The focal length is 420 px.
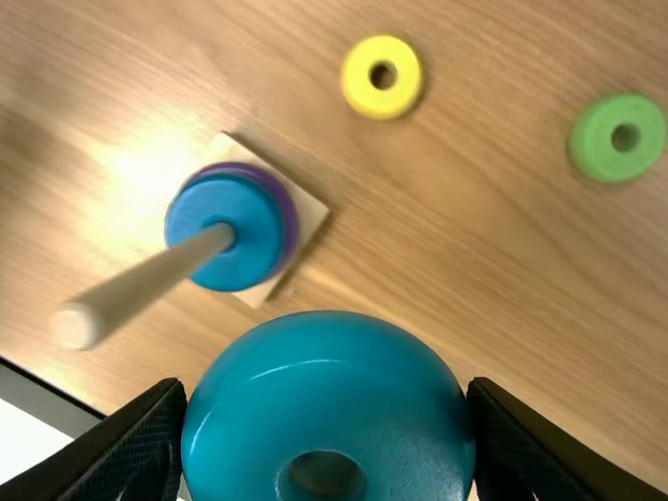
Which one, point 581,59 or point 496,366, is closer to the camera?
point 581,59

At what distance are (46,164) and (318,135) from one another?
188mm

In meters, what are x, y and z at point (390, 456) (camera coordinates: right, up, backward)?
(0.011, -0.040, -0.080)

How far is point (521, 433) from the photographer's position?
68 millimetres

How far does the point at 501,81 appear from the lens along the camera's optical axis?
26.3cm

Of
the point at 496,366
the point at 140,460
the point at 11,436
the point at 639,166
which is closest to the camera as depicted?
the point at 140,460

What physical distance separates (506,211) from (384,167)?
0.087m

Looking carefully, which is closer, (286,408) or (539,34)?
(286,408)

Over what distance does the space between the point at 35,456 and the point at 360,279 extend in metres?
0.309

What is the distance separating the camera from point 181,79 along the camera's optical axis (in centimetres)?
26.5

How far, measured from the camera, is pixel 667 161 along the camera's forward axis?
0.272m

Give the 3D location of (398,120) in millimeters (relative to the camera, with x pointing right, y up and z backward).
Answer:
(42, 84, -269)

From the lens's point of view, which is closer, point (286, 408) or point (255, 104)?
point (286, 408)

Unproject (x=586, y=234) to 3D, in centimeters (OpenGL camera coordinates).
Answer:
(17.0, 1.1, -28.3)

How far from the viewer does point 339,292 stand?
29.4cm

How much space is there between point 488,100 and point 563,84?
0.155 ft

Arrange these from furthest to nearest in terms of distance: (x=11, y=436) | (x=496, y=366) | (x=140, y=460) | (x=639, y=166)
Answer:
(x=11, y=436) > (x=496, y=366) > (x=639, y=166) > (x=140, y=460)

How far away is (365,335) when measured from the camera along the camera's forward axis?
8.3 centimetres

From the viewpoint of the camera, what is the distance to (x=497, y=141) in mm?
271

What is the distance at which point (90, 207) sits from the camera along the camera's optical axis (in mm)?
284

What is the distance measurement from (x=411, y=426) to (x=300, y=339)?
27mm

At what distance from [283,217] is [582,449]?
18.9 centimetres

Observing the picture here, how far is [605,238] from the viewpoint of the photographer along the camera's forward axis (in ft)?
0.929
